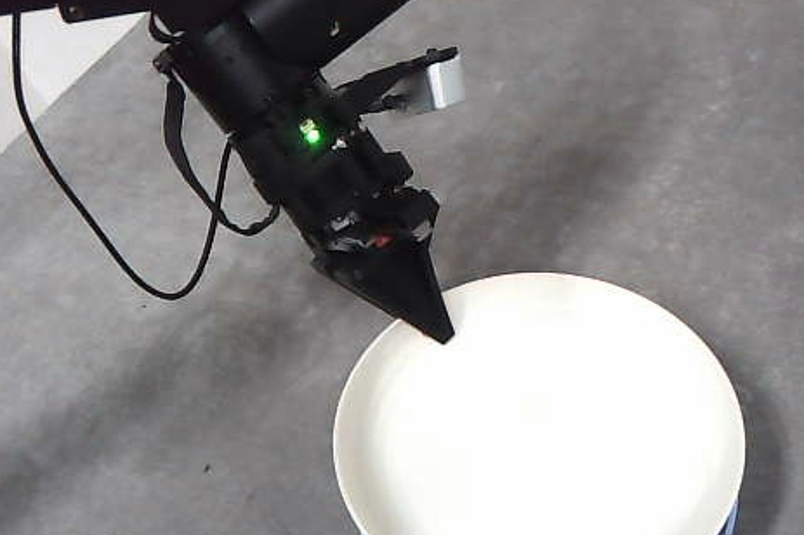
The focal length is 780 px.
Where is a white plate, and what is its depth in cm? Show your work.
Location: (542, 464)
Edges: (334, 445), (744, 445)
Size in the image = 744 - 334 = 410 px
Real size ≈ 20.1 cm
Distance = focal length × real size / size in the image = 780 × 20.1 / 410 = 38.2 cm
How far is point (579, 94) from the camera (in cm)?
62.7
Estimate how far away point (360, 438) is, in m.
0.424
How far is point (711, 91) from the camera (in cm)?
58.9
